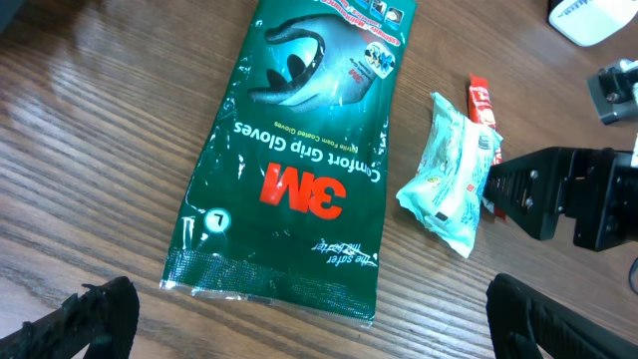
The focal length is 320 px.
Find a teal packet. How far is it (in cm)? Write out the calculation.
Position in the image: (275, 244)
Opposite edges: (210, 131), (386, 162)
Apparent size = √((386 - 210)² + (162 - 131)²) = 179 px
Real size ≈ 12.8 cm
Distance from the camera = focal length · real size / apparent size = 320 · 12.8 / 179 = 22.9 cm
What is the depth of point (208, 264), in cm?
19.6
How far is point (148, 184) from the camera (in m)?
0.202
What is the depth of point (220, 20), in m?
0.248
